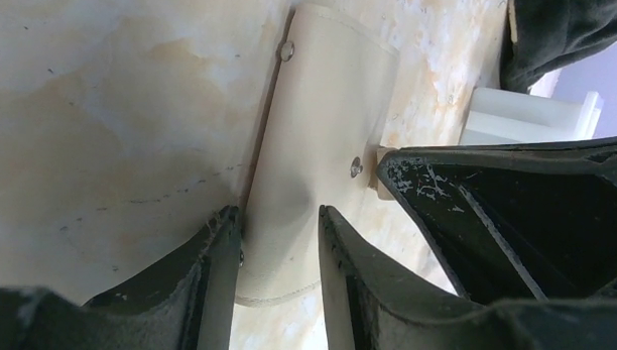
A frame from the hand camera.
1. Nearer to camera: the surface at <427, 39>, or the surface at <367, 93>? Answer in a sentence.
Depth-wise, of the surface at <427, 39> and the surface at <367, 93>, the nearer is the surface at <367, 93>.
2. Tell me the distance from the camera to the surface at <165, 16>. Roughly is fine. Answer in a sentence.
In this image, the depth of the surface at <165, 16> is roughly 0.11 m.
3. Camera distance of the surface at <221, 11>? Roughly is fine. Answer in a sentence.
The surface at <221, 11> appears at a camera distance of 0.12 m.
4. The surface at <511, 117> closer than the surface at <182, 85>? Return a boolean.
False
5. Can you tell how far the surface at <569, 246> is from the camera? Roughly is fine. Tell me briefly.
The depth of the surface at <569, 246> is 0.13 m.
